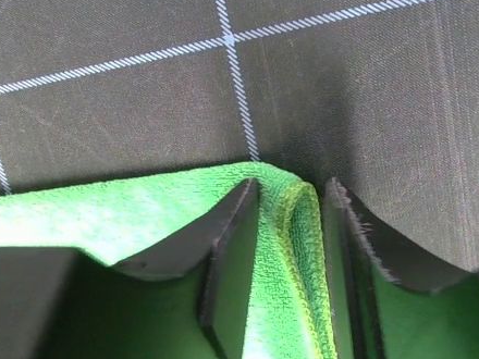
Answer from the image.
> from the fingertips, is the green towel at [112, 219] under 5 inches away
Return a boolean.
True
